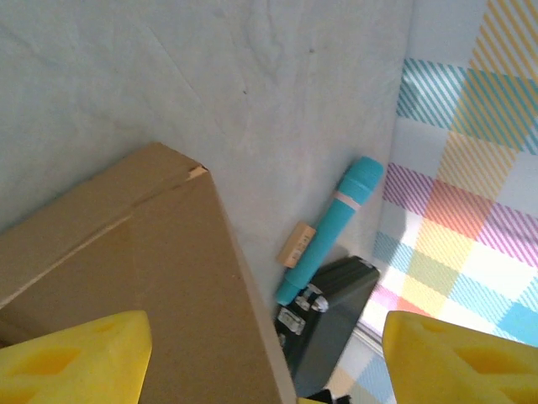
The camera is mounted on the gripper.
> To approach the small tan wooden block near x=298, y=241 from its side facing away from the gripper, should you come in from the left or right, in the camera's view?
right
> If the gripper must move toward the small tan wooden block near x=298, y=241, should it shift left or right in the camera image?
right
> Relative to the cardboard near x=139, y=237, is the camera's pointing error a leftward one?
no
